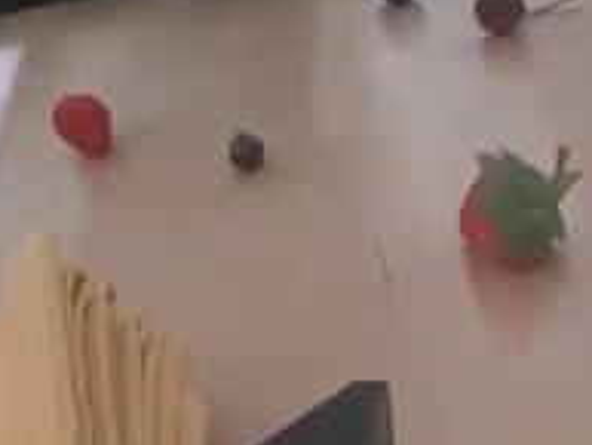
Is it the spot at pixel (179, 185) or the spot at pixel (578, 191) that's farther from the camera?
the spot at pixel (179, 185)
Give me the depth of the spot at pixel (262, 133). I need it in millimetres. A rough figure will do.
approximately 441 mm
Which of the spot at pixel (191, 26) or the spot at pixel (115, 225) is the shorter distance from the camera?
the spot at pixel (115, 225)
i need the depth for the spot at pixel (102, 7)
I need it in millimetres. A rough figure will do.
approximately 621 mm
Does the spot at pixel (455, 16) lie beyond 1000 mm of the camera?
no
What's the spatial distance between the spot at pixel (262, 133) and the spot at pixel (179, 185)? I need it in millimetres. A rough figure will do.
approximately 45 mm
